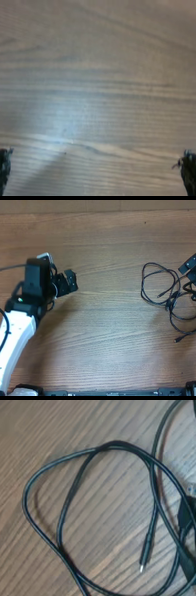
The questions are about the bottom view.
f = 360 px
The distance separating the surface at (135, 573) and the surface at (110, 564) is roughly 27 mm.
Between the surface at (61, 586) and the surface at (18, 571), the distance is 55 mm.
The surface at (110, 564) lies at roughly 351 mm from the camera.
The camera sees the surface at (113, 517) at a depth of 352 mm.
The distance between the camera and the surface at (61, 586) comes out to 372 mm.
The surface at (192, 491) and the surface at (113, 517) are 80 mm apart.
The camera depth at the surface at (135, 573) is 340 mm.
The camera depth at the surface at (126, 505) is 346 mm.
